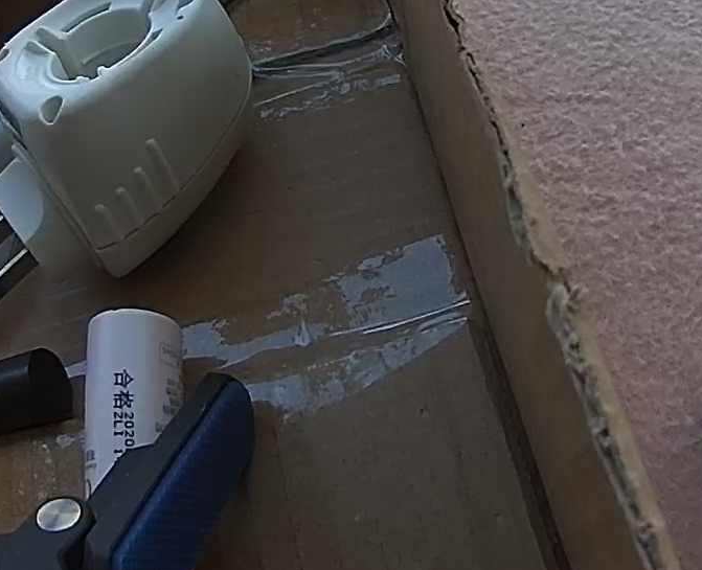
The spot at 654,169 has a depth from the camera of 0.129m.
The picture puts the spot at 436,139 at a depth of 0.134m.
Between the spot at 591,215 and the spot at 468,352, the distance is 0.040m.
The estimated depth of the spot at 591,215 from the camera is 0.129m.
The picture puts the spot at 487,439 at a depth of 0.113m.
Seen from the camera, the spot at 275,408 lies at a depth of 0.128m.
